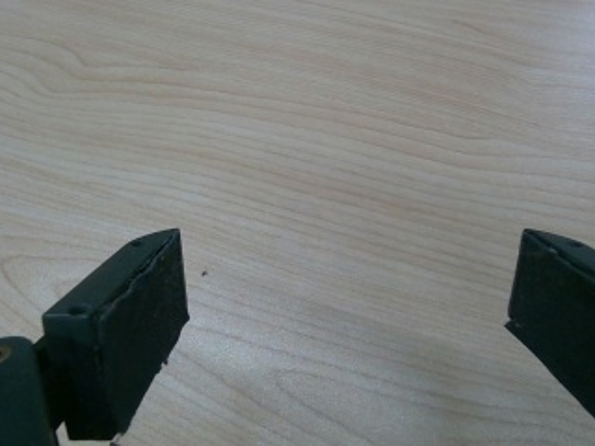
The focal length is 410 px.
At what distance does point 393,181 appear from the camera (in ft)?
0.554

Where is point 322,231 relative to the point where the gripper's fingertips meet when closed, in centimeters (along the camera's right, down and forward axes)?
(-0.3, -0.3, 4.5)

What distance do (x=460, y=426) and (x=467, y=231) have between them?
0.228 ft

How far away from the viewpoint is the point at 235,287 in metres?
0.146

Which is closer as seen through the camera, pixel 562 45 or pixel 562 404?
pixel 562 404

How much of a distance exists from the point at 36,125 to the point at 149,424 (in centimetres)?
16.2

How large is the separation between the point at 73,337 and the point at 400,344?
9.8 centimetres

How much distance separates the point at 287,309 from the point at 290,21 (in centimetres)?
18.5

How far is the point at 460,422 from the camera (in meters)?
0.116

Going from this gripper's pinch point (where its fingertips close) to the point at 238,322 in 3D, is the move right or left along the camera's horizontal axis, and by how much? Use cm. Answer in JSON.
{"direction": "left", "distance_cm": 3.3}

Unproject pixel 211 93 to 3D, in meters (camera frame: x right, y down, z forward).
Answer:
(-0.044, -0.067, 0.210)

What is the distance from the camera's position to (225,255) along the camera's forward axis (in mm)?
154

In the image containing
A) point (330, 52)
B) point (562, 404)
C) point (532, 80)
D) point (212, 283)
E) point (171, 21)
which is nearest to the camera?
point (562, 404)

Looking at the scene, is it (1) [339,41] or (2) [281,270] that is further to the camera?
(1) [339,41]

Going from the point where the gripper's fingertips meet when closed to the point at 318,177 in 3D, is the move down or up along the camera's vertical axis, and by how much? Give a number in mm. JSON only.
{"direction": "up", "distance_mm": 26}

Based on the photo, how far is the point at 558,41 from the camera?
21.6 cm

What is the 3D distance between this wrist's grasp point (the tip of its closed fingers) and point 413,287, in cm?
4.3

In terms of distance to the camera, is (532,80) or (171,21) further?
(171,21)

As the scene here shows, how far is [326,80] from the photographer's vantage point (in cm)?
21.0

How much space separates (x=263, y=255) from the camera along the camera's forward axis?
0.501 feet

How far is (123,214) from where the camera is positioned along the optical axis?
0.552 feet

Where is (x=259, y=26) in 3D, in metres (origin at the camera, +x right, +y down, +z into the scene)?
(-0.023, -0.118, 0.243)

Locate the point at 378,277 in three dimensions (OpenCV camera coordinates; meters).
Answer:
(0.029, 0.020, 0.144)

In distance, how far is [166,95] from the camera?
0.212 m

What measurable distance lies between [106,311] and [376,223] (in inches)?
4.39

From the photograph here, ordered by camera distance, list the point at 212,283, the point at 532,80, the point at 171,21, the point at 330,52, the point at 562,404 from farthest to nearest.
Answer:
the point at 171,21 → the point at 330,52 → the point at 532,80 → the point at 212,283 → the point at 562,404

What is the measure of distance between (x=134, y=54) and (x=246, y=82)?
0.242 ft
